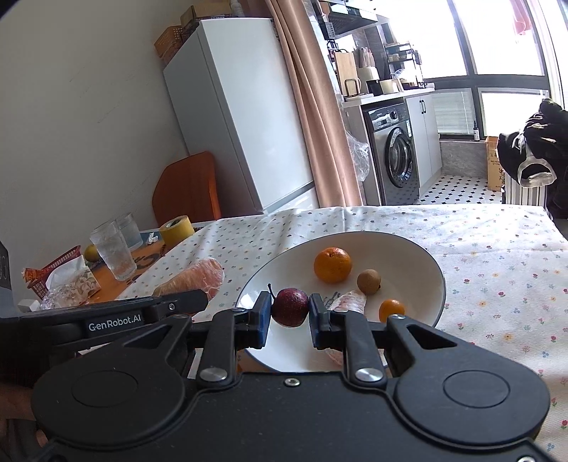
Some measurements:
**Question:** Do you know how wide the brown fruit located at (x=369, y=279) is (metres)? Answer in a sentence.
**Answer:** A grasp on the brown fruit located at (x=369, y=279) requires a jaw opening of about 0.025 m.

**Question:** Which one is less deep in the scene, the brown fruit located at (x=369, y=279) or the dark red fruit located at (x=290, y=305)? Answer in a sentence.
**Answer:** From the camera's viewpoint, the closer of the brown fruit located at (x=369, y=279) and the dark red fruit located at (x=290, y=305) is the dark red fruit.

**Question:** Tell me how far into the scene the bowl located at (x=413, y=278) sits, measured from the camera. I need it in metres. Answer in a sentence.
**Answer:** Looking through the camera, the bowl located at (x=413, y=278) is about 0.242 m away.

